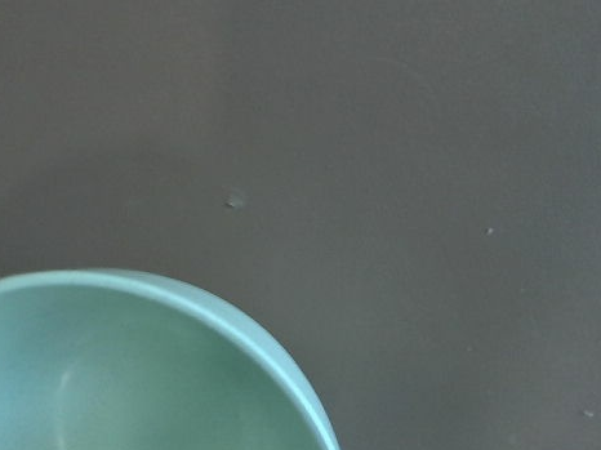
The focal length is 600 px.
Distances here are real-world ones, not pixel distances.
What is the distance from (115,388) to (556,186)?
0.491ft

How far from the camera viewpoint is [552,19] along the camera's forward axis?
17.3 centimetres

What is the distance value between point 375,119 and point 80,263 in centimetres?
10.9

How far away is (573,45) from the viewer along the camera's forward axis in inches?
6.83

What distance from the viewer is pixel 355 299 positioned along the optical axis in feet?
0.629

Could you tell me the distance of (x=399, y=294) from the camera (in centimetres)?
19.0

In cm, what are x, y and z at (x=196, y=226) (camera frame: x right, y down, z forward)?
(-3.4, 0.0, 19.4)

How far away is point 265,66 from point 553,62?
0.086m

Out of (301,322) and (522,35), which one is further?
(301,322)

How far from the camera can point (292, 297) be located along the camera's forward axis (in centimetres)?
19.4

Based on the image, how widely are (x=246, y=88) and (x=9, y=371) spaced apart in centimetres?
11.0

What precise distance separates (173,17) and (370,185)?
0.267 ft

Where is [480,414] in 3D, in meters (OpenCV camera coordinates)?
(0.057, 0.061, 0.193)

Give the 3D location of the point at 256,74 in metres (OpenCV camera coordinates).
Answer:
(-0.014, -0.047, 0.184)

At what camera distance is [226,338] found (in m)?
0.182

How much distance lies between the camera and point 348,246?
190 millimetres

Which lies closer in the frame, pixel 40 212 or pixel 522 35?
pixel 522 35

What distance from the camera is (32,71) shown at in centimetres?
19.1

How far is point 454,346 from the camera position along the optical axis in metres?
0.191

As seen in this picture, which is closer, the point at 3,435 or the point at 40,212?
the point at 3,435

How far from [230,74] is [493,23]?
0.081 meters
